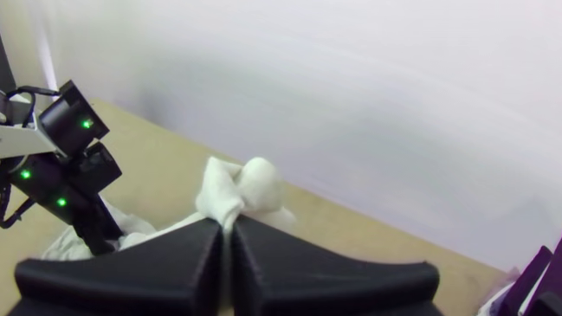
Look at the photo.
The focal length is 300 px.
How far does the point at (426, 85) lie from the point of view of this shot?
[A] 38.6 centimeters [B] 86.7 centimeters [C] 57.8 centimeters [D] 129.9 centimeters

[A] 38.6 centimeters

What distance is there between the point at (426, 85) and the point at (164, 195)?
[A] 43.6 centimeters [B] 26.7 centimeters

[A] 43.6 centimeters

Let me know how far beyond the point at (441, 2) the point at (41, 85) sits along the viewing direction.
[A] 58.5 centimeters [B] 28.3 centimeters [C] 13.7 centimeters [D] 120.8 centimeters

[A] 58.5 centimeters

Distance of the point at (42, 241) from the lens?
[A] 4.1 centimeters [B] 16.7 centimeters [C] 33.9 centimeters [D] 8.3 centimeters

[C] 33.9 centimeters

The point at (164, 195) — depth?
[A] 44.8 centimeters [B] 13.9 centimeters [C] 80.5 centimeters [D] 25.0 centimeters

[A] 44.8 centimeters

